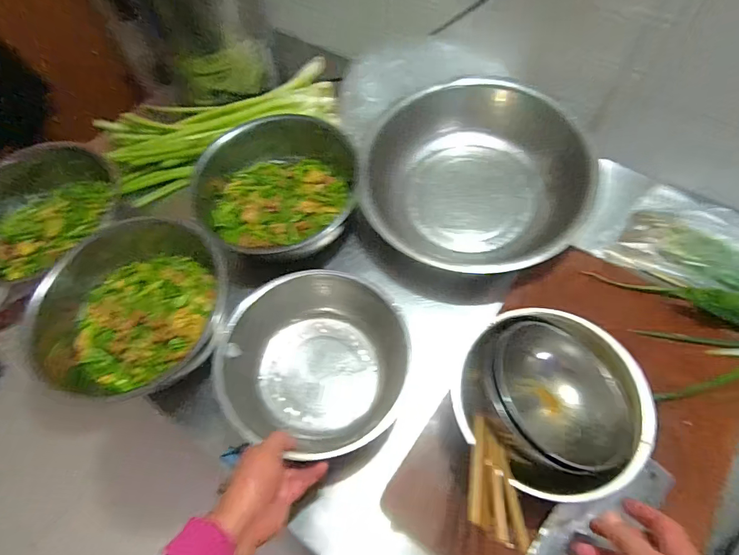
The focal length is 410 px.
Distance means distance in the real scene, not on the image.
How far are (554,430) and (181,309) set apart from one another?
1.795 feet

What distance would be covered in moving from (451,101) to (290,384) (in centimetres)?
52.7

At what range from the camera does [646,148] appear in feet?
2.298

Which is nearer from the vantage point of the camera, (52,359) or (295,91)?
(52,359)

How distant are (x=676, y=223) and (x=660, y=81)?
21.4 centimetres

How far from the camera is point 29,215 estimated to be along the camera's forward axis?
0.747 metres

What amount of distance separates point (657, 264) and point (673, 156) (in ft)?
0.691

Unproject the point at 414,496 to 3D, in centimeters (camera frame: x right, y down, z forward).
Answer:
(5.8, 27.7, 52.2)

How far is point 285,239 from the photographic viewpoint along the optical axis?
699mm

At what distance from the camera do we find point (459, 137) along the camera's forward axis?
2.353 ft

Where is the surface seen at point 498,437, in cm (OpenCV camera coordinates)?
(14.4, 17.9, 46.0)

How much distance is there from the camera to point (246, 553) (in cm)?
38.6

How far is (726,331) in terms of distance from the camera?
549 mm

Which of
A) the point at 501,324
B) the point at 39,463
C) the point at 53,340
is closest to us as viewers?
the point at 501,324

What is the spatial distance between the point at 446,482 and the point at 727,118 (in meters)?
0.664

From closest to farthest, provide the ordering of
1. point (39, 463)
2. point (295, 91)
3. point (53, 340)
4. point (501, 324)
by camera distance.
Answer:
1. point (501, 324)
2. point (53, 340)
3. point (295, 91)
4. point (39, 463)

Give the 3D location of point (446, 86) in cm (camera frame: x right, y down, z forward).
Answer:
(13.0, -32.2, 69.6)

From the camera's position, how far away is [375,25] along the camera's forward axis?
870 mm

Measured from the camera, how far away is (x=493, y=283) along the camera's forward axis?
66.4 centimetres

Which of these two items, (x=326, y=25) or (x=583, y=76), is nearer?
(x=583, y=76)

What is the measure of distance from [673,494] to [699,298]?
252mm

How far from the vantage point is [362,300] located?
589 mm

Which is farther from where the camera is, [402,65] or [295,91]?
[295,91]
